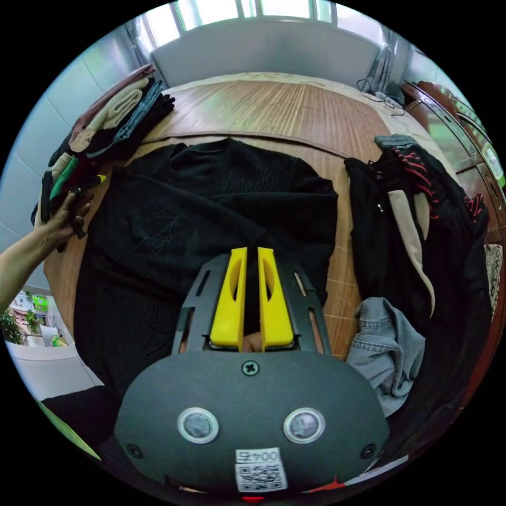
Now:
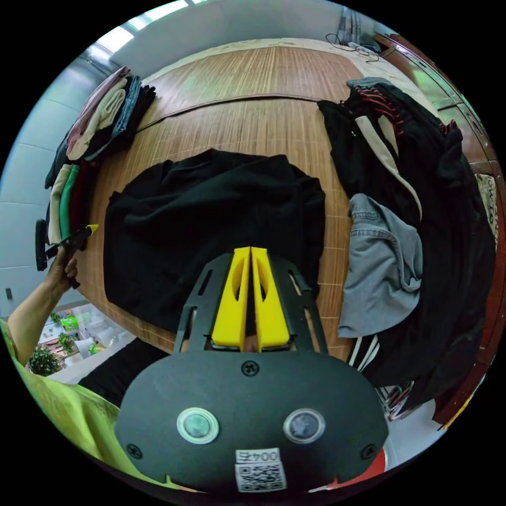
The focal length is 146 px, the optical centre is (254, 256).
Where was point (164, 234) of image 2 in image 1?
[130, 288]
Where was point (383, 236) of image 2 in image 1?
[389, 349]
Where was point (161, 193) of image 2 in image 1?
[137, 234]
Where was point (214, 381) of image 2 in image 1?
on the gripper
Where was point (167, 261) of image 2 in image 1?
[130, 319]
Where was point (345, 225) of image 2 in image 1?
[349, 328]
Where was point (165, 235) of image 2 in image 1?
[131, 289]
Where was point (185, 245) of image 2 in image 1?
[151, 312]
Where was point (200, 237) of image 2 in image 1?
[168, 309]
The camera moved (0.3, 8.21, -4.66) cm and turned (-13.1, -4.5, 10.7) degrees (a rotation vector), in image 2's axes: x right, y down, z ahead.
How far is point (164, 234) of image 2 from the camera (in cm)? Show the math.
In image 1: (130, 288)
Lens distortion: too large to triangulate
Depth ≈ 25.0 cm
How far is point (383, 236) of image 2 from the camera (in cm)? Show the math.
In image 1: (389, 349)
Lens distortion: too large to triangulate
Depth ≈ 15.8 cm
